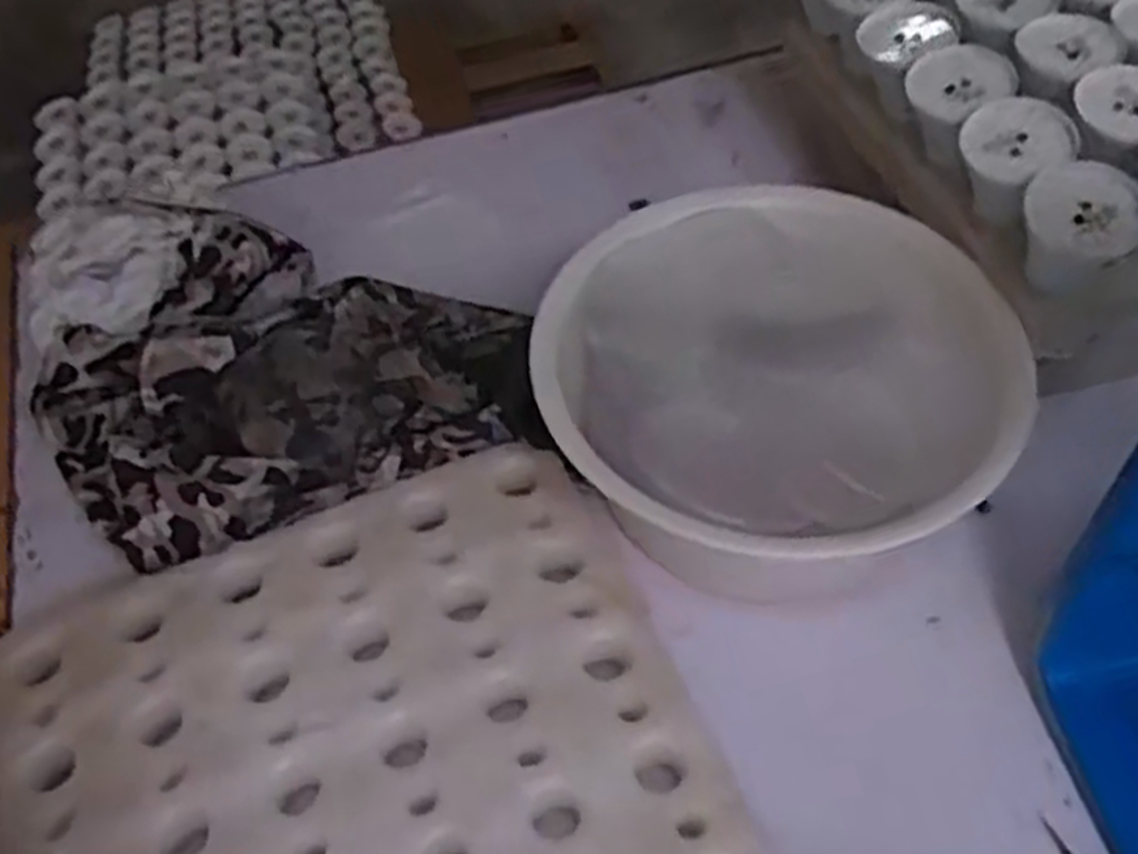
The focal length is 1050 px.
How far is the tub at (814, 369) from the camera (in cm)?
66.7
